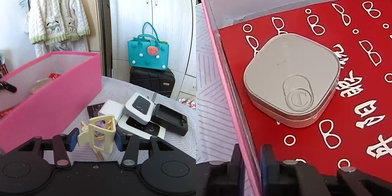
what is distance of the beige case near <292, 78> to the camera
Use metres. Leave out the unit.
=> 0.230
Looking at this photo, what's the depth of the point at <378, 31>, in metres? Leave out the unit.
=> 0.275
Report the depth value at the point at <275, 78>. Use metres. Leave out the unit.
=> 0.230
